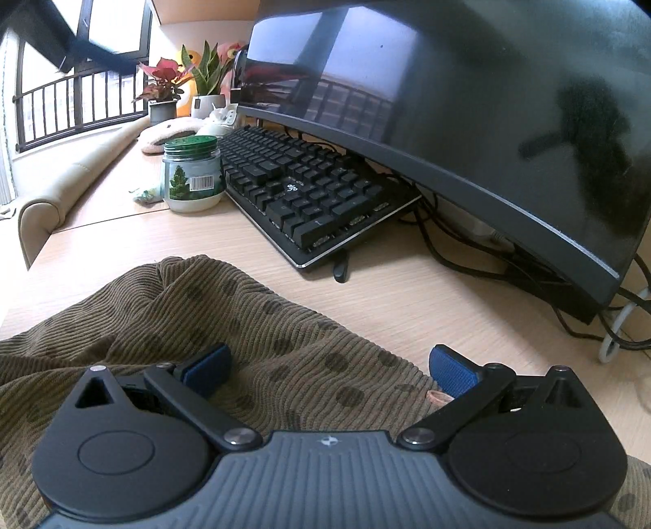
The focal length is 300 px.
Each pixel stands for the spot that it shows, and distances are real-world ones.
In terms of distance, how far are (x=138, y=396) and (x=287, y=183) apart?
0.941 ft

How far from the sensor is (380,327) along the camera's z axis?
20.1cm

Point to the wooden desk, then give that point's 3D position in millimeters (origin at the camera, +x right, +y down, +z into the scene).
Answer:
(407, 293), at (60, 13, 235)

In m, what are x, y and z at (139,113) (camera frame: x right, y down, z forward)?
(-1.478, -1.252, 1.690)

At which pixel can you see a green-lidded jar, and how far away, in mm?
(193,173), 296 mm

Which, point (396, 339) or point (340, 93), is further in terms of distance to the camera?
point (340, 93)

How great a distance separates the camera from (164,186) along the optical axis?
0.987 ft

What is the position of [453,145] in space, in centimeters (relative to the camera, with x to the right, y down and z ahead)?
(7.4, -8.2, 16.2)

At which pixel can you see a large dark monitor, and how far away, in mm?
(468, 102), 144 mm

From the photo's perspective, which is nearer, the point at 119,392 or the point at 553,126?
the point at 119,392

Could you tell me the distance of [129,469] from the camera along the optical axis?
0.122ft

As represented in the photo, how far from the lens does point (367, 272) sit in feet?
0.836

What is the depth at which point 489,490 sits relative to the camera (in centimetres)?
3.7

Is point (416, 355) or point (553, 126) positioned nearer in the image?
point (553, 126)

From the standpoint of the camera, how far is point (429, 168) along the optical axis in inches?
7.12

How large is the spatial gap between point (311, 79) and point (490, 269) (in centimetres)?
29.6

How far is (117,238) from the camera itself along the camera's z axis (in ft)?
0.862

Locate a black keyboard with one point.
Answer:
(301, 183)

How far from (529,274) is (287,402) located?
0.872ft

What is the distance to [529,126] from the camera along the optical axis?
115mm

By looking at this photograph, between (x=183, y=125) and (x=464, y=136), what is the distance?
0.687 meters
